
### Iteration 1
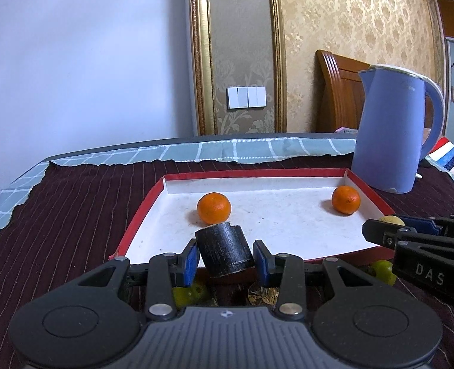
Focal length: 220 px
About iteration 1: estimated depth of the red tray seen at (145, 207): 27.8 cm

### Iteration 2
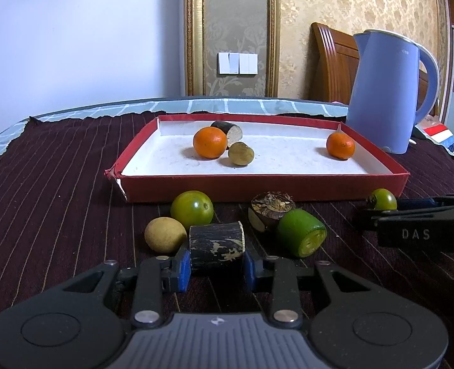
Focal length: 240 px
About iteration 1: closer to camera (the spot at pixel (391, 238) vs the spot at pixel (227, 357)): the spot at pixel (227, 357)
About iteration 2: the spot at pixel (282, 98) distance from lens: 65.1 cm

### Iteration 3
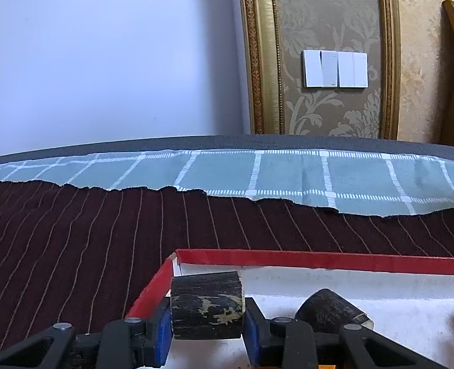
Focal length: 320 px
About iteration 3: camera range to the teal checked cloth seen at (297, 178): 38.7 cm
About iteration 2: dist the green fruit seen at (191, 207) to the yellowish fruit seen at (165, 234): 3.1 cm
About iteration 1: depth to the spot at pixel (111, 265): 8.5 cm
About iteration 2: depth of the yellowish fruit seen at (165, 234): 15.8 cm
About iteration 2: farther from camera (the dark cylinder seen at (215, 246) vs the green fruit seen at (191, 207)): the green fruit
